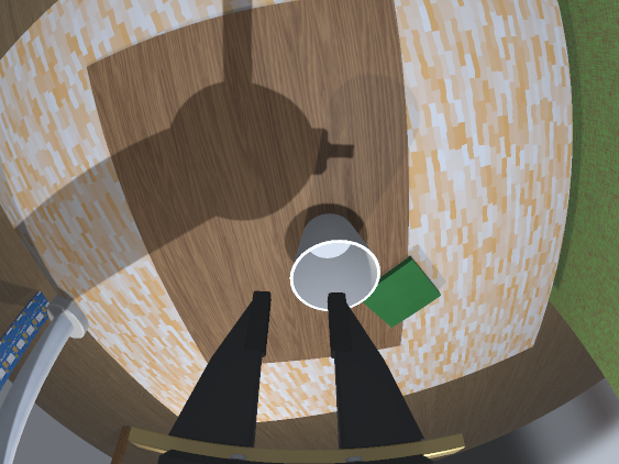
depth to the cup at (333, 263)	36.4 centimeters
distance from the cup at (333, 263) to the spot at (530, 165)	29.7 centimeters
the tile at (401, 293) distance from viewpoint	40.0 centimeters
